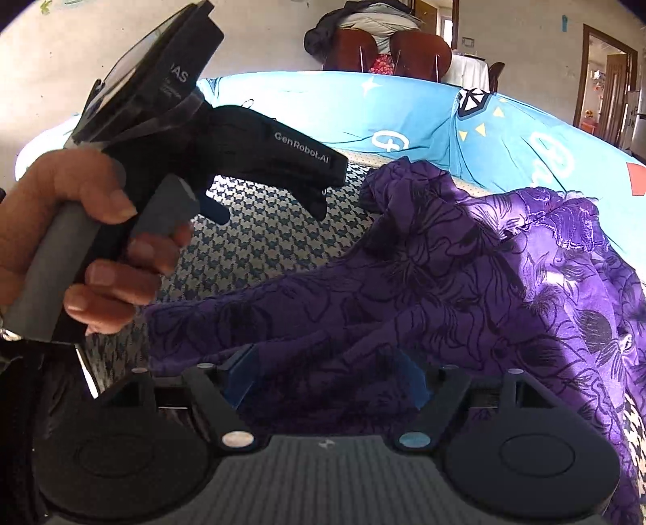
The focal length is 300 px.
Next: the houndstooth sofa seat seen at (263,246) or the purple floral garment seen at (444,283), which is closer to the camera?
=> The purple floral garment sits closer.
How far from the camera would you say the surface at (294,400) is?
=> 17.4 cm.
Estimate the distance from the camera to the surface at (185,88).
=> 10.0 cm, roughly.
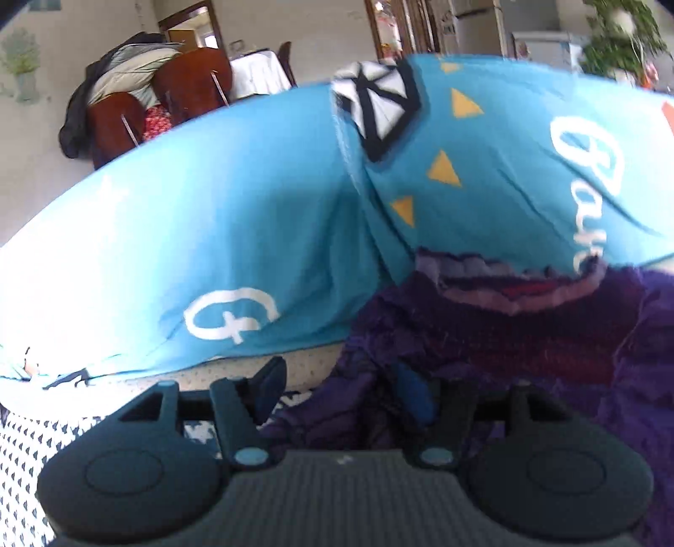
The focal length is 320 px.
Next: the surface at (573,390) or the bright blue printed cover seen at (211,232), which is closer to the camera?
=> The surface at (573,390) sits closer.
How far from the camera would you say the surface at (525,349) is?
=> 16.2 cm.
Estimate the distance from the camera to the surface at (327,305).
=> 20.2 cm, roughly.
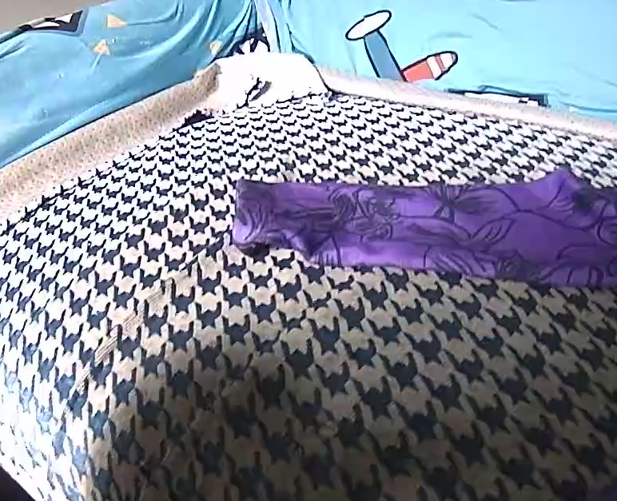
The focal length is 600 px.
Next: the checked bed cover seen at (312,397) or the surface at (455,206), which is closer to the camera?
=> The checked bed cover seen at (312,397) sits closer.
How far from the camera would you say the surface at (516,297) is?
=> 32.2 cm.
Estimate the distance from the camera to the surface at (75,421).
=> 29.3 cm, roughly.
